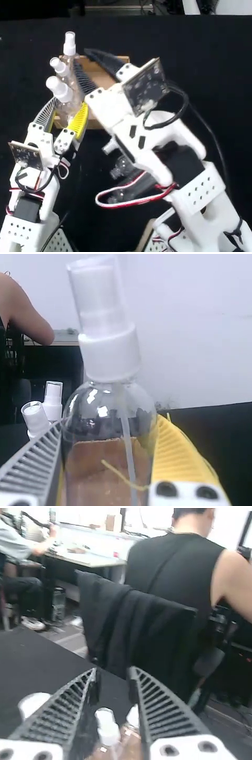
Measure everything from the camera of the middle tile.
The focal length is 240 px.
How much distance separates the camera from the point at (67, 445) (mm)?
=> It's roughly 101 millimeters from the lens.
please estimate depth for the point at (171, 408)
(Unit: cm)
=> It's about 120 centimeters away.
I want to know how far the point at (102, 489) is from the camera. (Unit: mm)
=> The depth is 99 millimeters.
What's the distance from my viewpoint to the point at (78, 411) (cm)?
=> The camera is 10 centimeters from the point at (78, 411).
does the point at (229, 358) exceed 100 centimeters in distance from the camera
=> No
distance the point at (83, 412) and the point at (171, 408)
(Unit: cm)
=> I get 114 centimeters.
